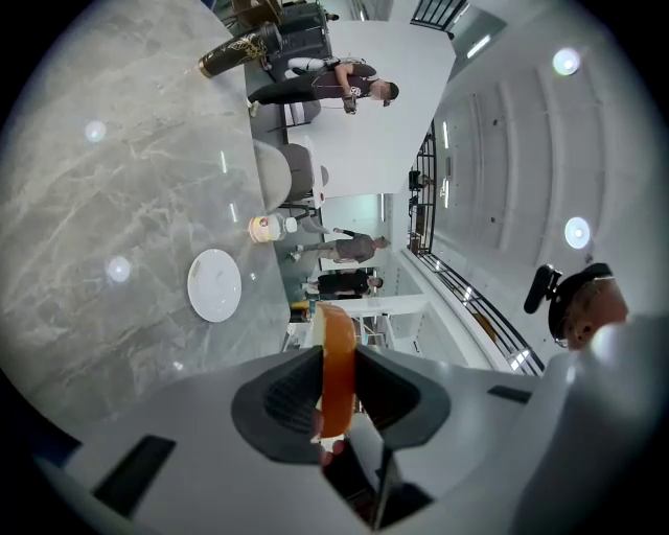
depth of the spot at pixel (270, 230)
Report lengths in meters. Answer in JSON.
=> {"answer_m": 0.40}
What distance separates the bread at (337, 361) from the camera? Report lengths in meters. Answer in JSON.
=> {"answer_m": 0.09}
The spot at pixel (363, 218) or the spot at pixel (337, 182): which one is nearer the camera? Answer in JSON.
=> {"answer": "spot at pixel (337, 182)"}
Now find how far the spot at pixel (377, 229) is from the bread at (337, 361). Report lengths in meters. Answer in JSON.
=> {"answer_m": 5.70}
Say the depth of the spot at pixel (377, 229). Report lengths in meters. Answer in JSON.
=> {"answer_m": 5.43}
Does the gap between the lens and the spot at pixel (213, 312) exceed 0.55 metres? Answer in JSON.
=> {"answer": false}
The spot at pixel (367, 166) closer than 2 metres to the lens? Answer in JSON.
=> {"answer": false}
